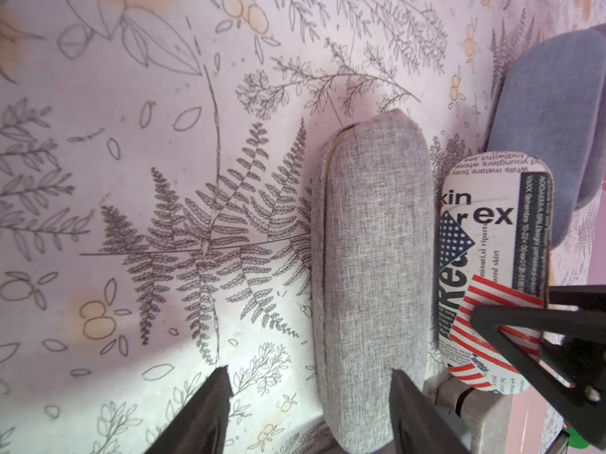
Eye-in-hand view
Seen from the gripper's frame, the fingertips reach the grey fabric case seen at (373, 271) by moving three centimetres to the right, two centimetres up and four centimetres forward.
